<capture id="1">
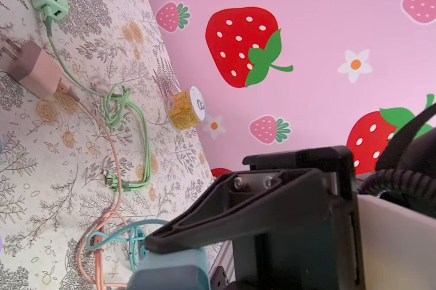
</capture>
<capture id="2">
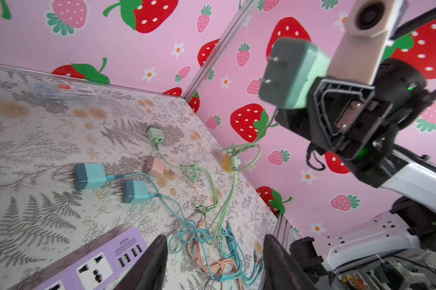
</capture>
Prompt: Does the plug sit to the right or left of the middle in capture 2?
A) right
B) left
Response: A)

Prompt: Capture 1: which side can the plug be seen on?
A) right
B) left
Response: B)

